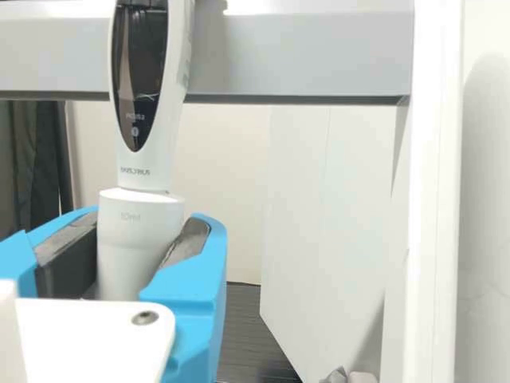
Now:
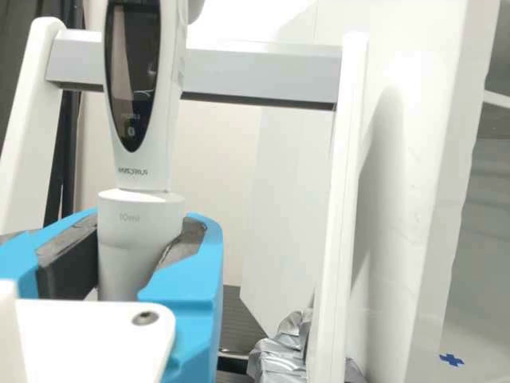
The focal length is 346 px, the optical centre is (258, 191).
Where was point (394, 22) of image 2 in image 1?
out of view
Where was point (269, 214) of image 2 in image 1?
[291, 224]
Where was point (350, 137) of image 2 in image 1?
[440, 159]
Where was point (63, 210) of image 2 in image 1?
[61, 207]
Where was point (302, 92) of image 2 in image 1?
[346, 79]
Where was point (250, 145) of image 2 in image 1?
[259, 119]
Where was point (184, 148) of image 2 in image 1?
[186, 128]
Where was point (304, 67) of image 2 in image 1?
[348, 34]
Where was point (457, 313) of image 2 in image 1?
out of view
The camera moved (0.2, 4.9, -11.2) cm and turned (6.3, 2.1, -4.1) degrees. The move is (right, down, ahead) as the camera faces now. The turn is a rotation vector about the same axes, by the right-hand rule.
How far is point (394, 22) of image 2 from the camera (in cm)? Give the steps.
Match in image 1: out of view, so can't triangulate
Depth ≈ 30.1 cm
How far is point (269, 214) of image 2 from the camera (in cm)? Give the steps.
Match in image 1: (291, 224)
Lens distortion: small
With the camera's turn undone = (291, 224) rotated by (-6.3, -2.1, 4.1) degrees = (275, 265)
Shift in y = 265 − 214 = 51 px
Pixels from centre = 265 − 191 = 74 px
Depth = (focal length × move down − pixels from centre × move ahead) ÷ shift = (346 × 4.9 − 74 × (-11.2)) ÷ 51 = (1695.4 − (-828.8)) ÷ 51 = 2524.2 ÷ 51 = 49.5 cm
